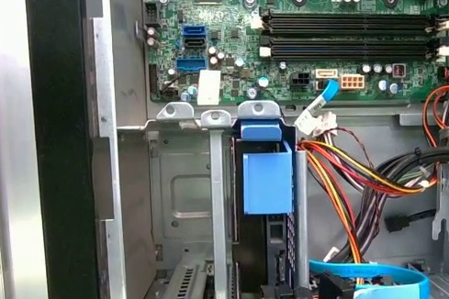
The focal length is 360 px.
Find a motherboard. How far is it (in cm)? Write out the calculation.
Pixel: (252, 16)
Endpoints: (144, 20), (446, 20)
Apparent size = 446 − 144 = 302 px
Actual size ≈ 23.2 cm
Depth = focal length × actual size / apparent size = 360 × 23.2 / 302 = 27.7 cm
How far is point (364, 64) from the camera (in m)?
0.284
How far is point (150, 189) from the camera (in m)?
0.300
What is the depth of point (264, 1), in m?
0.283
